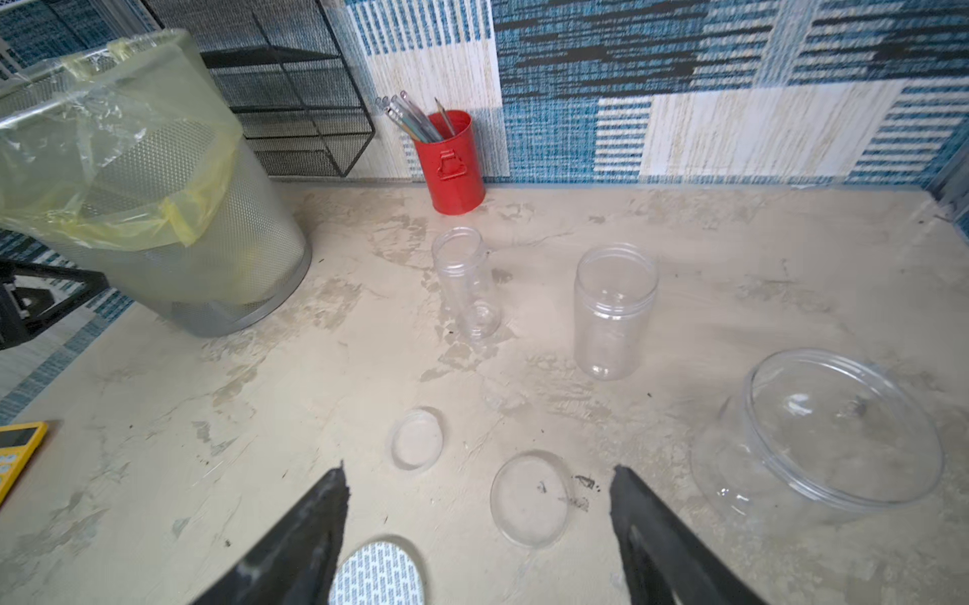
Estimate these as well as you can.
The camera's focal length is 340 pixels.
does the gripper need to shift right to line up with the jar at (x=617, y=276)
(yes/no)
yes
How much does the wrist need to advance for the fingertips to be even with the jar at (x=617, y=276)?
19.2 cm.
